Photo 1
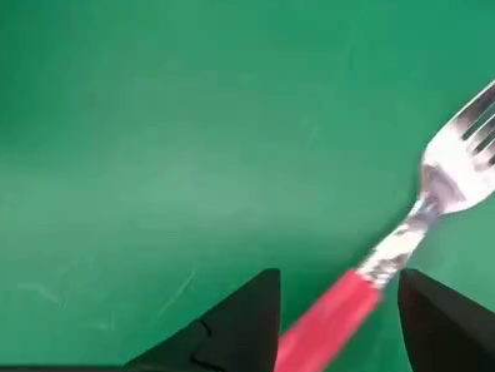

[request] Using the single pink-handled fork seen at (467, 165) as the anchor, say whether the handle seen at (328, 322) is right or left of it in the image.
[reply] left
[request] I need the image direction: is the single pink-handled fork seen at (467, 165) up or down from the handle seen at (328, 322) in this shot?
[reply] up
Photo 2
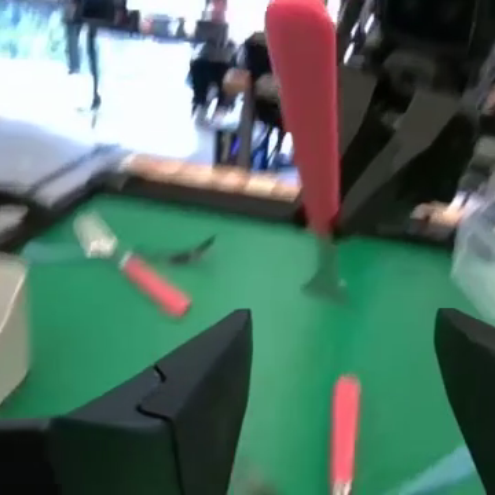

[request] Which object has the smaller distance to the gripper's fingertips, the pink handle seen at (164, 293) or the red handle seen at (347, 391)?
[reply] the red handle
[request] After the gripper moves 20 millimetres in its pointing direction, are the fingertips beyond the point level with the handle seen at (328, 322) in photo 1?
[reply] yes
